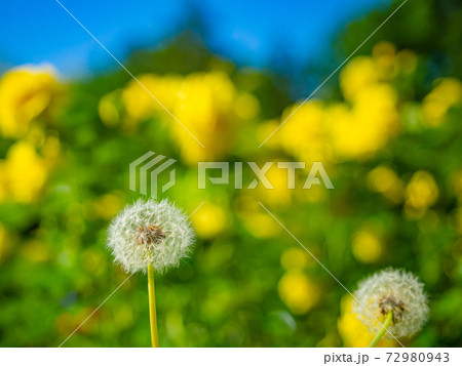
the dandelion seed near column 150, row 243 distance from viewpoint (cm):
45.0
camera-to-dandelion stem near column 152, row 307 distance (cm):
40.7
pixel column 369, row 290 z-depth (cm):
49.2
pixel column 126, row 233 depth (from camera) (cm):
46.7
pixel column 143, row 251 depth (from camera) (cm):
44.8
